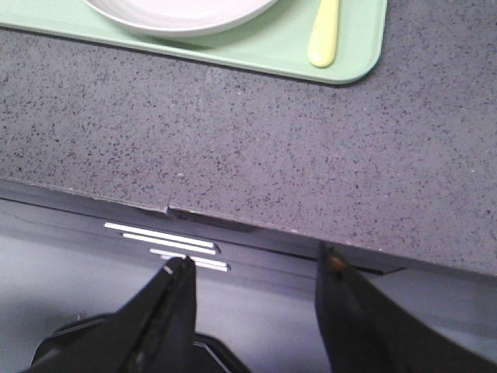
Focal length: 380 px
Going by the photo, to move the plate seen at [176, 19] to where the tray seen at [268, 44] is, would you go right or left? right
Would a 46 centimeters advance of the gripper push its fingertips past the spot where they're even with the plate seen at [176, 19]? yes
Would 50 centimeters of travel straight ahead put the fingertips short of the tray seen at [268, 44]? no
